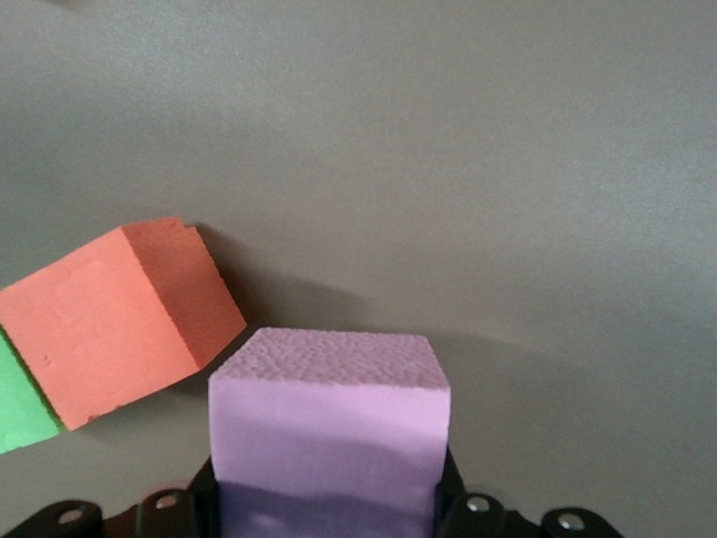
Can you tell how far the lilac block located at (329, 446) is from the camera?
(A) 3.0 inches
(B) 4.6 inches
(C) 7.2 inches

(B)

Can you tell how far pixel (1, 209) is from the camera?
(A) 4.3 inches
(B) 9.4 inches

(B)

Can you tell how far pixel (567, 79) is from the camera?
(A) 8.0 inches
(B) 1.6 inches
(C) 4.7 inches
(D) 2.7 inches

(A)

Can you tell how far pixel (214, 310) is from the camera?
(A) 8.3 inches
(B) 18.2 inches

(A)

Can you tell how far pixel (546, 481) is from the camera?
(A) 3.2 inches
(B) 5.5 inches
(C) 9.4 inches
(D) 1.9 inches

(C)

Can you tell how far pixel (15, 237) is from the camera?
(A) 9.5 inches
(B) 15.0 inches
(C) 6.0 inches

(A)

